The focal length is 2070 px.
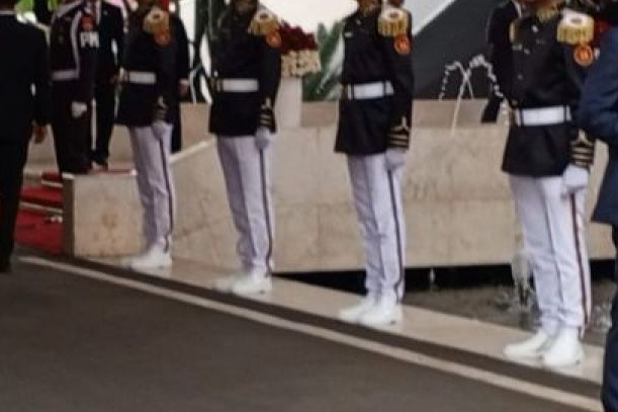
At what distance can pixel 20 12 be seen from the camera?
1240 inches

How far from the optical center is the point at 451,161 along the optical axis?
50.2 ft

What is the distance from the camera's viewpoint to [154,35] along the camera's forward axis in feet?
44.7

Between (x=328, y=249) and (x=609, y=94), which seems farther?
(x=328, y=249)

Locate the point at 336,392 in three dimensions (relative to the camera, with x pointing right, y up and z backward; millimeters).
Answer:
(120, -815, -9081)

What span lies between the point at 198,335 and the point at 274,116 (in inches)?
83.5

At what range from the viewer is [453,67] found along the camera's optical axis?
758 inches

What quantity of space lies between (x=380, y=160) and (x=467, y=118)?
269 inches

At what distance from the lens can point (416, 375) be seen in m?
9.56

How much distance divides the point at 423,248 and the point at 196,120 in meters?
3.22

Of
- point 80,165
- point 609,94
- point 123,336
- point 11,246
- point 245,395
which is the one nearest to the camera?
point 609,94

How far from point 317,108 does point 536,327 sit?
4831mm

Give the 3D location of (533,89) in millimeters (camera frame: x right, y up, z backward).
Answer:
(1083, 561, -9936)

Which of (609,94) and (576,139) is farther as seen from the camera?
(576,139)

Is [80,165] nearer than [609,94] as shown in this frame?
No

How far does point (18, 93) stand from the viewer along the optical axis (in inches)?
536

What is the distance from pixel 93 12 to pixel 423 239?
4.51 metres

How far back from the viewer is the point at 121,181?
1463 centimetres

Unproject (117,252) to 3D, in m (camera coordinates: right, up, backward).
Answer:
(-1.34, -0.33, -14.60)

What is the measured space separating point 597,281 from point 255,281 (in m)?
4.16

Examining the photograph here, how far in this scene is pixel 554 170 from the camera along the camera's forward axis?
989cm

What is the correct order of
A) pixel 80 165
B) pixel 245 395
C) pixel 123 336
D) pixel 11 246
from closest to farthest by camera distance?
pixel 245 395 → pixel 123 336 → pixel 11 246 → pixel 80 165

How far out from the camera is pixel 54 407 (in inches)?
343
